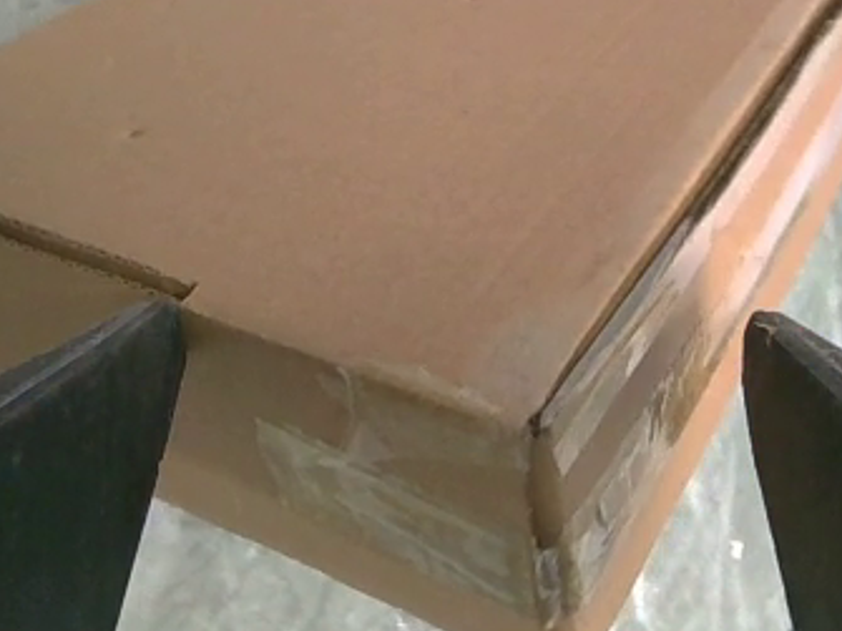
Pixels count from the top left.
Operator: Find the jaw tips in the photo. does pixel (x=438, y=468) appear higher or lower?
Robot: lower
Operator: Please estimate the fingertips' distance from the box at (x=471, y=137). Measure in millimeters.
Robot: 40
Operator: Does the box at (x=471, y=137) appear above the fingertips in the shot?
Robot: yes
